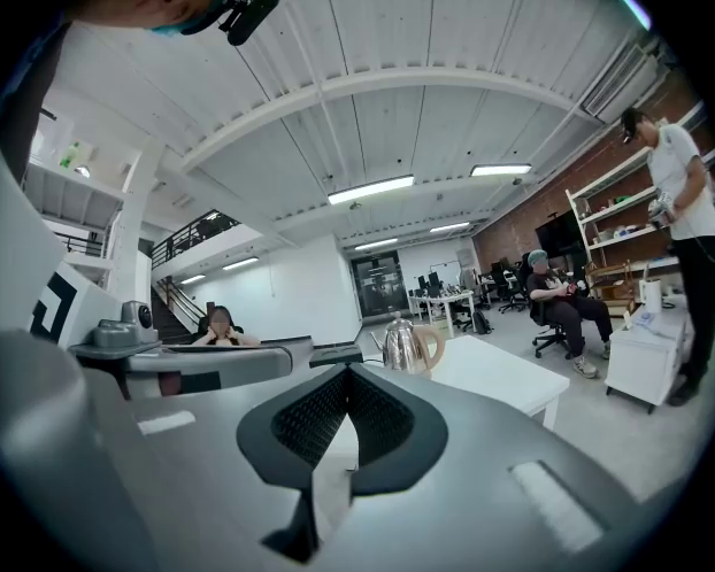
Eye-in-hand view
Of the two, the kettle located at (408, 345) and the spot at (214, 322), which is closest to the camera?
That would be the kettle located at (408, 345).
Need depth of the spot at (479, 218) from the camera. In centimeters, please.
Roughly 431.0 centimeters.
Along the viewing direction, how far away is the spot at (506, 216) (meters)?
3.899 meters.
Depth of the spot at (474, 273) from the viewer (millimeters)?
Roughly 3179 millimeters from the viewpoint.
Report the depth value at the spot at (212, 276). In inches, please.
I'd say 180.2 inches.
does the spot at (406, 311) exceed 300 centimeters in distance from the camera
Yes.
